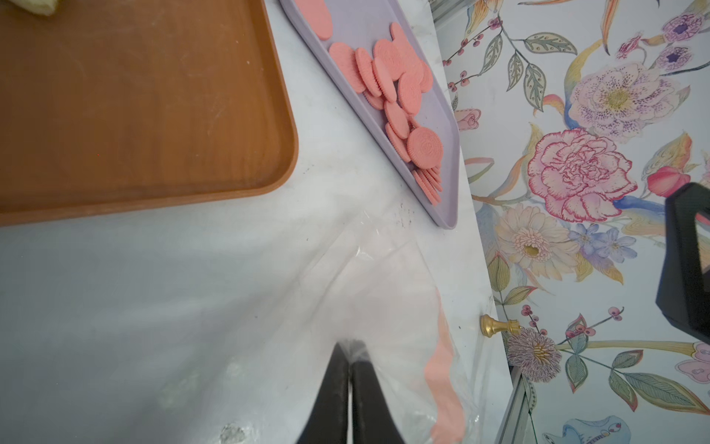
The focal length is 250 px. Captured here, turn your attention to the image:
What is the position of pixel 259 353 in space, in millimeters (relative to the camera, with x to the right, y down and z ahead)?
(-45, 62, 120)

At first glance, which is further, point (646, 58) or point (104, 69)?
point (646, 58)

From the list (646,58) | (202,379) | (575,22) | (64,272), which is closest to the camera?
(64,272)

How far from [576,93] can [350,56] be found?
17.66 inches

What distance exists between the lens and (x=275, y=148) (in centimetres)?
14.7

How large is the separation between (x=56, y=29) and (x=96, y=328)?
0.099 meters

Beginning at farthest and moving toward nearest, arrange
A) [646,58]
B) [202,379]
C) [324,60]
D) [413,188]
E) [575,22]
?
[575,22] → [646,58] → [413,188] → [324,60] → [202,379]

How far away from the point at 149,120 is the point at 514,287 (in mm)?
577

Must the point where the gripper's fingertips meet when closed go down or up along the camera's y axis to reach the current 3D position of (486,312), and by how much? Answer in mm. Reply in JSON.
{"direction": "down", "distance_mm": 90}

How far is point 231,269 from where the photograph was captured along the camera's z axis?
118 millimetres

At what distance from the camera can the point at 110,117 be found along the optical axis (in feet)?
0.309

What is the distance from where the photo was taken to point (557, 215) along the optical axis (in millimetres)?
443

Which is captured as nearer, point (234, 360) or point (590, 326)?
point (234, 360)

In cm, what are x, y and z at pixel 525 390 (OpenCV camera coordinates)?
(33.0, 31.0, 47.2)

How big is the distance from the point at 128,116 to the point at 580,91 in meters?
0.605

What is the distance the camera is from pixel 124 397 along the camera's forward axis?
0.276 feet

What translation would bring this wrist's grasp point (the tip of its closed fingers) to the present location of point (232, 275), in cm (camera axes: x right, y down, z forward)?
(-5.7, -2.4, 2.3)

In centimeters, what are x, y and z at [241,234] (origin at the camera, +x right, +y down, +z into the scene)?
(-5.5, 0.8, 12.5)

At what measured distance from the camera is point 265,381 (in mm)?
120

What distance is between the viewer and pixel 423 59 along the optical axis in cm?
37.1

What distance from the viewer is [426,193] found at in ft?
0.839

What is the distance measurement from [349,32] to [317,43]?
0.075 m

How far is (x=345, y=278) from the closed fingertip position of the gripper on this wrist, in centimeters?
7.8

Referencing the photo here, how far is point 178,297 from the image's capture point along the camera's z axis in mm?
101

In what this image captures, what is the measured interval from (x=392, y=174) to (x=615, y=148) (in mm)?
413

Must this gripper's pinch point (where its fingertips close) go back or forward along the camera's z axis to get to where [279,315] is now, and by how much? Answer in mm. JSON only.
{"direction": "forward", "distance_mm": 37}
